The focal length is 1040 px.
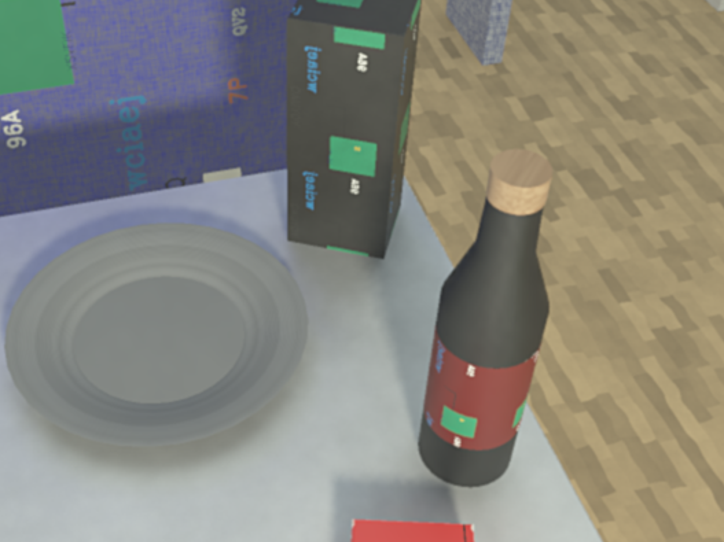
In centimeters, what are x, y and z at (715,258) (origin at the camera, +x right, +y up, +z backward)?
(66.4, 2.3, -200.5)

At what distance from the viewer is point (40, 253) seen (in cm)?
78.1

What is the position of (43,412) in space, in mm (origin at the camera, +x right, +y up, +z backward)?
(-204, -91, -653)

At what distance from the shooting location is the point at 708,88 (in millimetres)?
2411

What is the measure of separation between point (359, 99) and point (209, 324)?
19.0cm

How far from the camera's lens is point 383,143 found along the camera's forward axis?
718 millimetres

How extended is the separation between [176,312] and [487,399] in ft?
0.839

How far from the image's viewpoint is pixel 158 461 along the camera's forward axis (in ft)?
2.141

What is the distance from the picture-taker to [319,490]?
25.37 inches

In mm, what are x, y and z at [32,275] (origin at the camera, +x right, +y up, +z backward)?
(-247, -3, -764)

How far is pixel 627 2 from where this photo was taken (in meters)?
2.672

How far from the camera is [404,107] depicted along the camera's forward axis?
733mm

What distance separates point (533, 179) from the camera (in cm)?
50.6

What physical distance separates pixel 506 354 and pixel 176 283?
0.293m

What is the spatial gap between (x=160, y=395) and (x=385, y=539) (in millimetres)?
188

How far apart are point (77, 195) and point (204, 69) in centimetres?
21.5

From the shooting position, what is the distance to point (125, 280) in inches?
29.85
